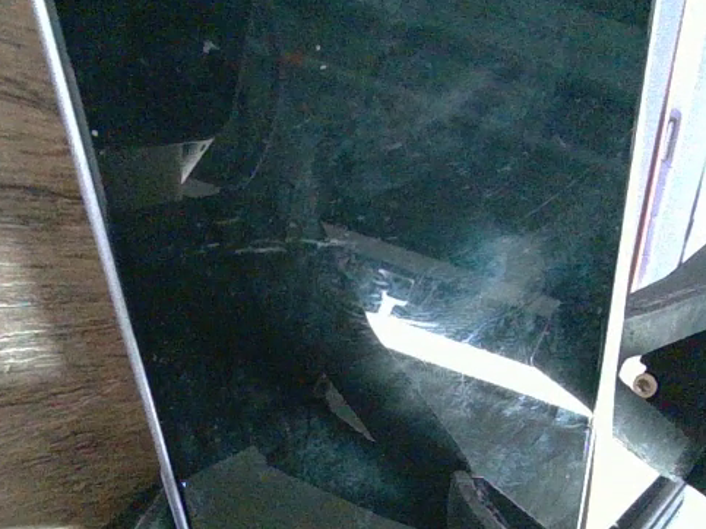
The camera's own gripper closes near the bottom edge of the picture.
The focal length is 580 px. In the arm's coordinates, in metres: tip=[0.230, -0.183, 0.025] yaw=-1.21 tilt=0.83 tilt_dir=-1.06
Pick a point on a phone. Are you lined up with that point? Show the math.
Phone: pixel (364, 168)
Where the gripper would land, going straight down: (317, 514)
Gap right in the picture ~ 0.005 m
Gap up in the picture ~ 0.056 m
Picture right, in the arm's axes = (cos(yaw), sin(yaw)) = (cos(-1.21), sin(-1.21)) = (0.353, -0.936)
Picture up, in the arm's axes = (-sin(yaw), cos(yaw)) = (0.936, 0.353)
Move = gap right * picture right + gap up * picture up = 0.005 * (0.353, -0.936) + 0.056 * (0.936, 0.353) = (0.054, 0.015) m
New position = tip + move = (0.230, -0.183) + (0.054, 0.015) = (0.284, -0.168) m
Length of the move = sqrt(0.054**2 + 0.015**2) = 0.056 m
Lined up (within 0.02 m)? 0.056 >= 0.02, so no
